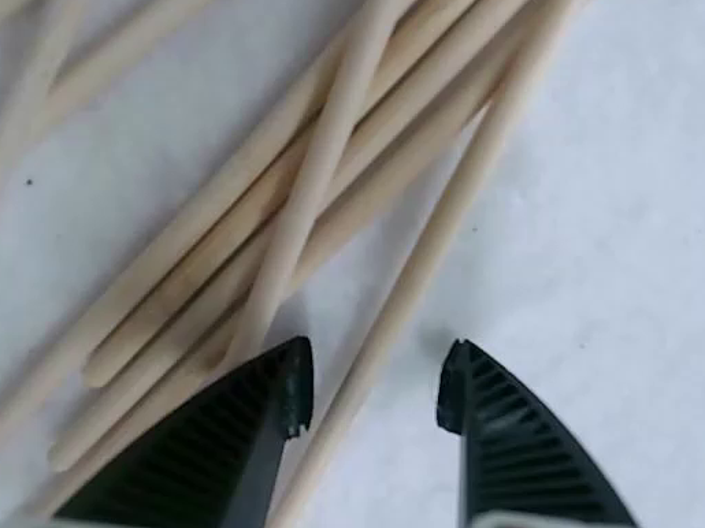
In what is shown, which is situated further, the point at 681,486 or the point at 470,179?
the point at 681,486

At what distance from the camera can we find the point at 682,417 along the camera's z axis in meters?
0.170

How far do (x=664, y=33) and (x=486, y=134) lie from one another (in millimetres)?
41

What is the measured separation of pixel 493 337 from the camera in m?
0.153

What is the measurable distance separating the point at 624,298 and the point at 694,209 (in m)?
0.025

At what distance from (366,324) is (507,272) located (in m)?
0.035

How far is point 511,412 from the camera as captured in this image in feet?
0.348

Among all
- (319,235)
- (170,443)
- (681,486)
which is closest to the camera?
(170,443)

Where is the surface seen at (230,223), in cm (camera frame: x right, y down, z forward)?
(-2.5, -0.8, 12.8)

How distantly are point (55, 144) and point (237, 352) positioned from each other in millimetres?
57

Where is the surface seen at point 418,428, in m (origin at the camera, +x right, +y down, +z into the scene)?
(0.017, 0.042, 0.160)

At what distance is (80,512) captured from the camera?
0.272ft

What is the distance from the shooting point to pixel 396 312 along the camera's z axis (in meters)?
0.140

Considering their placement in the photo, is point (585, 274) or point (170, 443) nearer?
point (170, 443)

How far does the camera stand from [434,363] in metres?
0.153

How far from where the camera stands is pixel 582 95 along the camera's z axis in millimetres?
132

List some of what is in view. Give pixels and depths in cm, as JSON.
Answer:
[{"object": "single chopstick", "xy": [436, 242], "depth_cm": 13.5}]

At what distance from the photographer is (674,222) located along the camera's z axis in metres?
0.146
